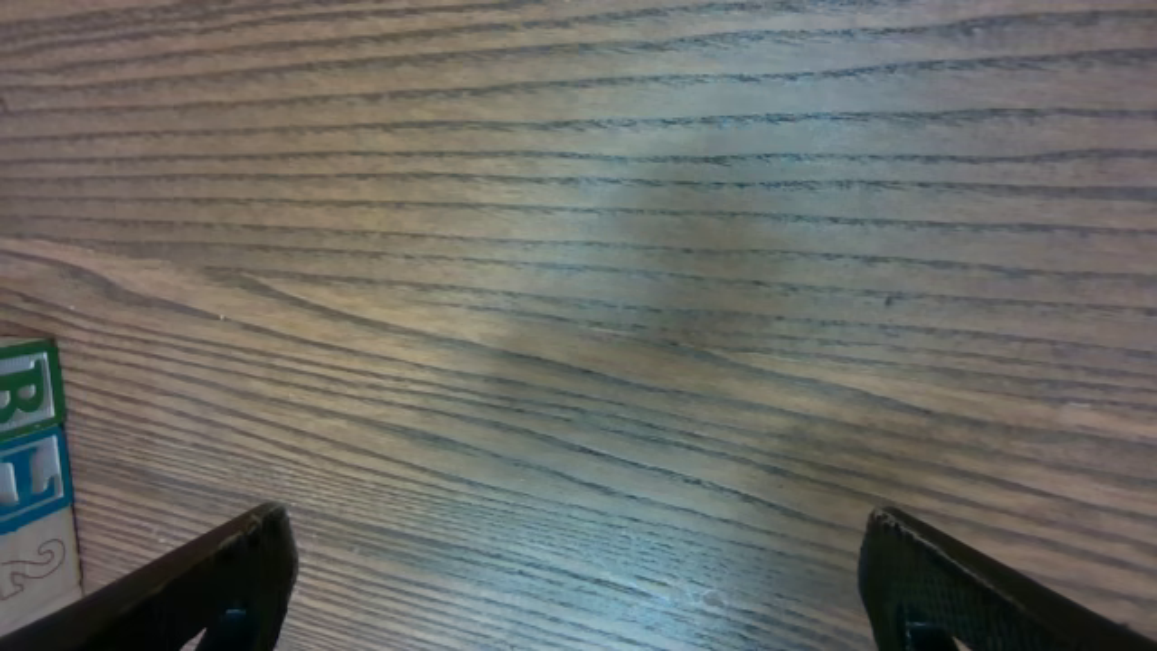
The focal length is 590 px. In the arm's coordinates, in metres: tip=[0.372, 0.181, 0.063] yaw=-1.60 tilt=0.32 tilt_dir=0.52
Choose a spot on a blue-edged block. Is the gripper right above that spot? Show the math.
Blue-edged block: pixel (33, 452)
Going straight down, the gripper lands at: (617, 410)
Offset right in the picture: about -0.195 m
Offset up in the picture: about -0.025 m
Picture right, in the arm's axes = (cos(yaw), sin(yaw)) = (cos(-1.60), sin(-1.60)) = (-0.029, -1.000)
Picture up, in the arm's axes = (-sin(yaw), cos(yaw)) = (1.000, -0.029)
Move = offset right * picture right + offset up * picture up = -0.195 * (-0.029, -1.000) + (-0.025) * (1.000, -0.029) = (-0.019, 0.196) m
Target = tip + move = (0.372, 0.181) + (-0.019, 0.196) = (0.353, 0.377) m
Length of the move = sqrt((-0.019)^2 + 0.196^2) = 0.197 m
Lined up (within 0.02 m)? 0.197 >= 0.02, so no
